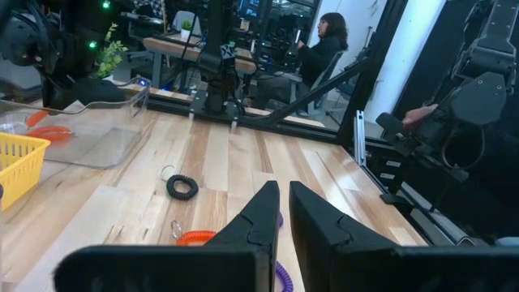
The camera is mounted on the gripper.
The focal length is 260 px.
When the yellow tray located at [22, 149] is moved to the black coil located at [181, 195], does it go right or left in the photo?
right
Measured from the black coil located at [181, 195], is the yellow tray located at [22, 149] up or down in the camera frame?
up
